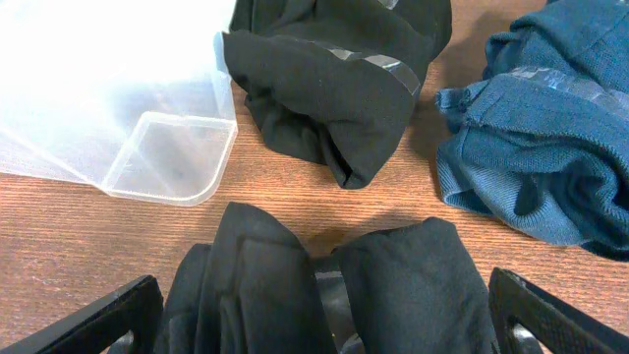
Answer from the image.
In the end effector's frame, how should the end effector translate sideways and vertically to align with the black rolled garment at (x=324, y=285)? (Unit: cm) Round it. right by 1, then down by 5
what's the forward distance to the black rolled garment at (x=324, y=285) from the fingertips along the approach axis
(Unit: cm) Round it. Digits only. 6
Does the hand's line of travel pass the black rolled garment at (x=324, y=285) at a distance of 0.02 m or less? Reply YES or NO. NO
